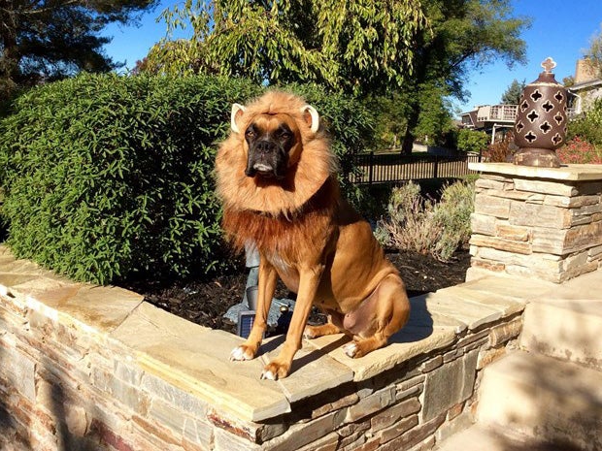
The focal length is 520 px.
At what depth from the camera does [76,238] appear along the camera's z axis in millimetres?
3836

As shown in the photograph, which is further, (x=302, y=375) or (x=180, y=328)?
(x=180, y=328)

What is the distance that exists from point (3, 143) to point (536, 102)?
491 cm

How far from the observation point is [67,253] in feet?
13.3

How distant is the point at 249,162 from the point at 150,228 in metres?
2.42

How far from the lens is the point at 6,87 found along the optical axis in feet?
37.8

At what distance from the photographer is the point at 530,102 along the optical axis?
4.72m

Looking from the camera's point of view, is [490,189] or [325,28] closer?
[490,189]

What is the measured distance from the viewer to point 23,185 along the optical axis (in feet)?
14.8

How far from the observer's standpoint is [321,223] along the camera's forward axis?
2402 millimetres

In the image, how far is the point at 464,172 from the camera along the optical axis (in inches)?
813

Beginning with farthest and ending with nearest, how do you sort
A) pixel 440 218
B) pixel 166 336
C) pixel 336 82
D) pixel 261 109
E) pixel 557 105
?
pixel 336 82 → pixel 440 218 → pixel 557 105 → pixel 166 336 → pixel 261 109

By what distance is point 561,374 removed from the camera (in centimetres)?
354

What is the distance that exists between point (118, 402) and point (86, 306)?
29.8 inches

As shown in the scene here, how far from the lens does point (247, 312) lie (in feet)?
11.2

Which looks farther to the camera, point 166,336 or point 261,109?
point 166,336

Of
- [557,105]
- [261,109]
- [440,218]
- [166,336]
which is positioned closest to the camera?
[261,109]

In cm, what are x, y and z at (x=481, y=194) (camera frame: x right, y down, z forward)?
(167, -29, 480)

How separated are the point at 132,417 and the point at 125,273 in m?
1.54

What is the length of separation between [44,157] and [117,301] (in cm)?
148

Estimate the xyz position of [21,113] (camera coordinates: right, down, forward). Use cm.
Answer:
(-253, -101, 469)

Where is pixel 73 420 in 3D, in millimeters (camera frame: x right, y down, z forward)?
(-1528, 1309, 3469)

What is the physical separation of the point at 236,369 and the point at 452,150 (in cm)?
3840
